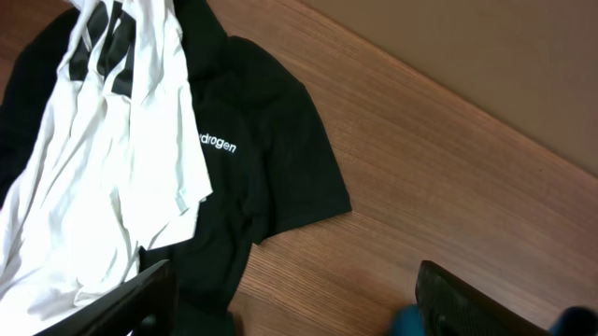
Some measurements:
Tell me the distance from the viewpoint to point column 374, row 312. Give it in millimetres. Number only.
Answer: 357
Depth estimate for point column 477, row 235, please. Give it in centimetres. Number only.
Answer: 41.4
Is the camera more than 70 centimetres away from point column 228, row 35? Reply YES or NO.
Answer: NO
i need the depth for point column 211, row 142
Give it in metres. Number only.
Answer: 0.353
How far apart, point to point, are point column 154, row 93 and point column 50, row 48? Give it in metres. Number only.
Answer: 0.118
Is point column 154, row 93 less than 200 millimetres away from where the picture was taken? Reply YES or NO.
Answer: NO
